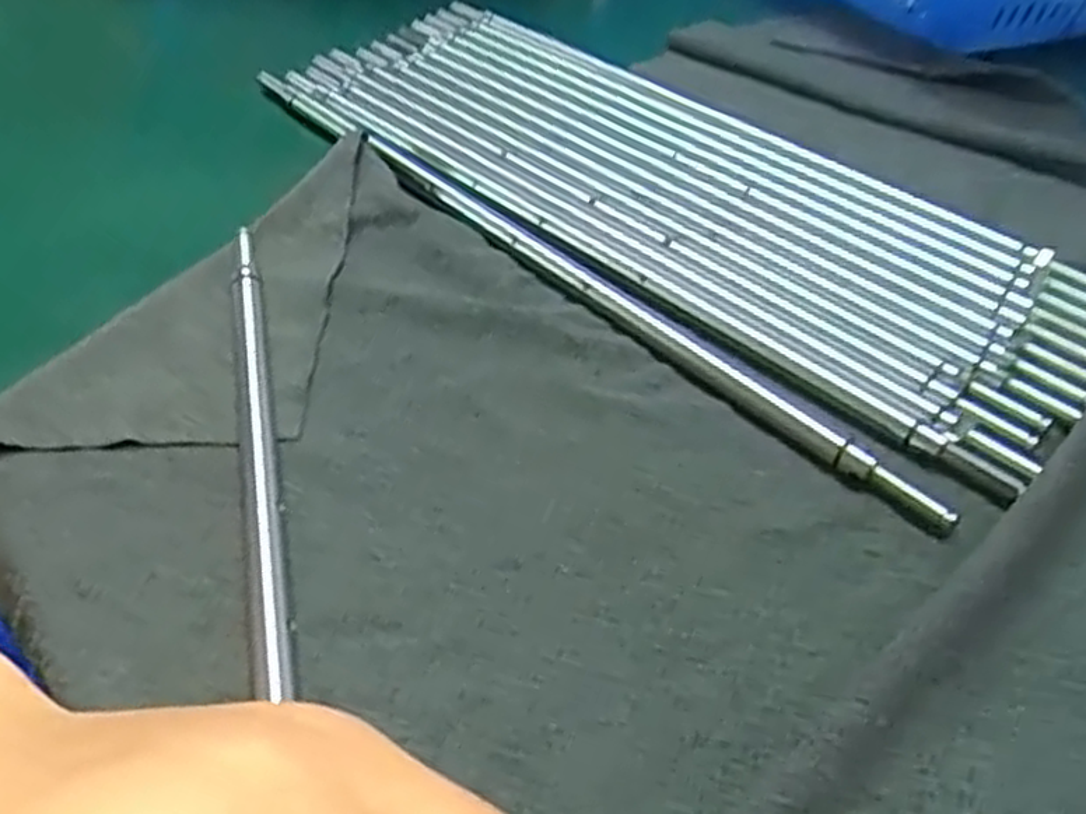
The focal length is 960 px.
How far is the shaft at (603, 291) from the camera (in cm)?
25.9
